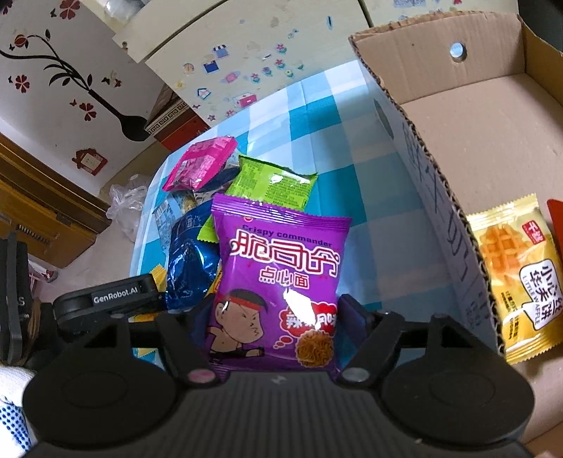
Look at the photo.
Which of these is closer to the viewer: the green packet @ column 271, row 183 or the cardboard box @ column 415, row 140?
The cardboard box is closer to the camera.
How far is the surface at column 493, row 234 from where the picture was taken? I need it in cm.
It's roughly 10.4 cm from the lens.
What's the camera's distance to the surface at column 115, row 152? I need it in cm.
91.3 cm or so.
